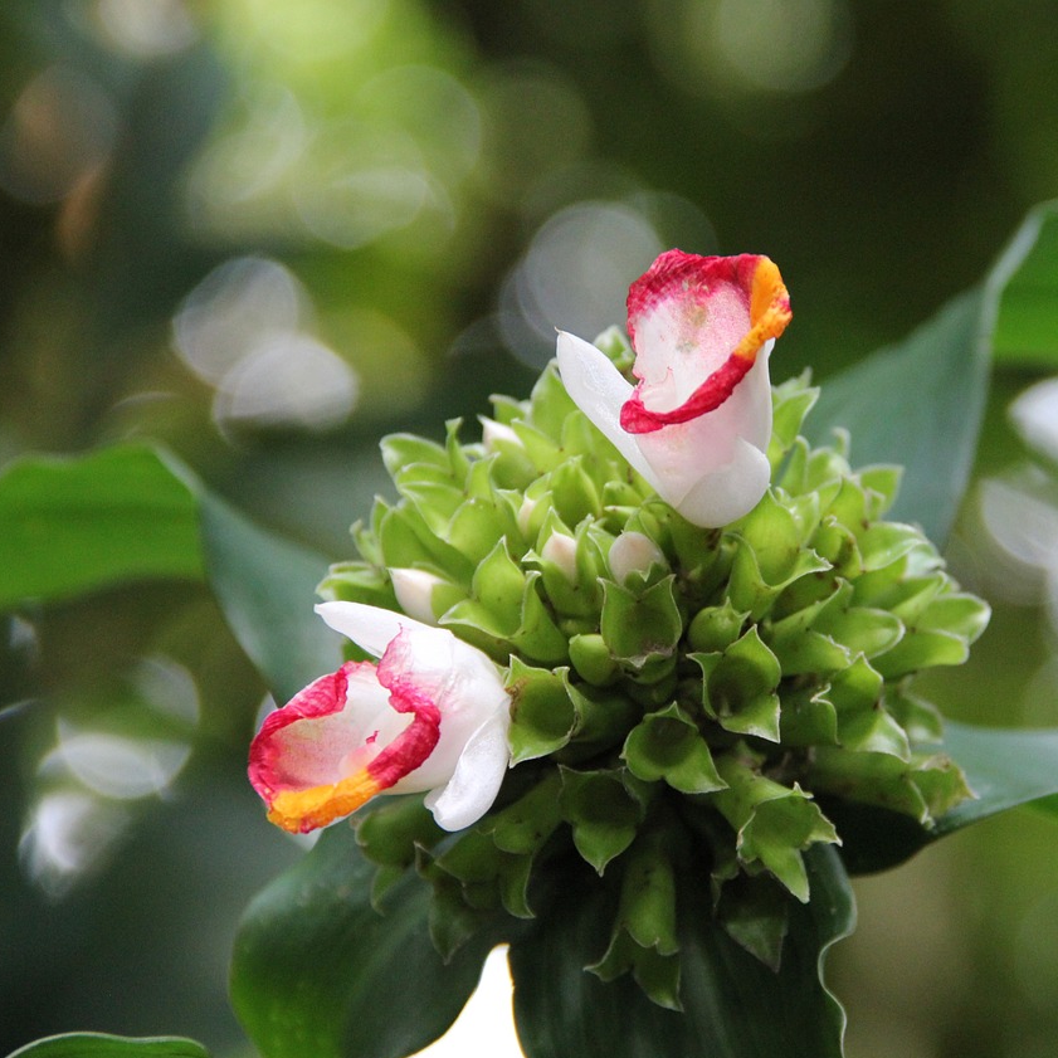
Q: I'd like the distance from the camera to the pink-edged petal at [337, 747]. A rough figure will do. Tell me briefly.
A: It's about 19 cm away.
Q: Say which is nearer to the lens: the green leaf at [346, 968] or the white petal at [599, 394]. Tell me briefly.
A: The white petal is nearer the lens.
Q: Is it more than 10 cm from the camera to point [629, 801]?
A: Yes.
